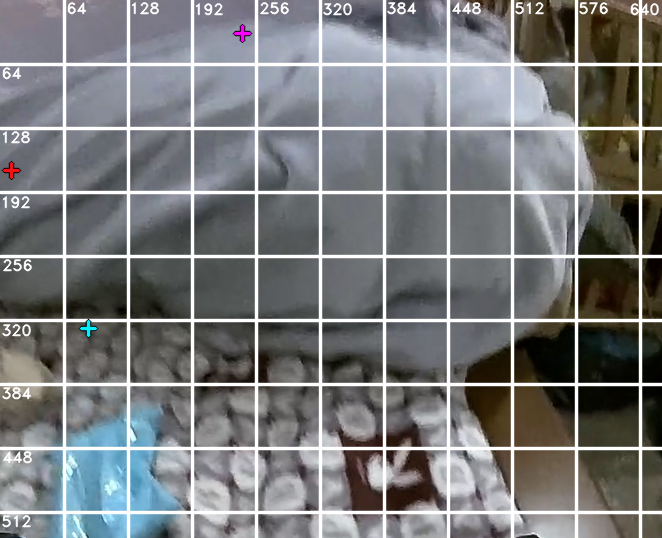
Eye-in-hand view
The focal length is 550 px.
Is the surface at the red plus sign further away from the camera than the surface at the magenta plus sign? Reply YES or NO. NO
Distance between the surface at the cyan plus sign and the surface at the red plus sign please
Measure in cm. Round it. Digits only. 16
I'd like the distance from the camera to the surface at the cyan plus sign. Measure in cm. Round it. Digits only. 45
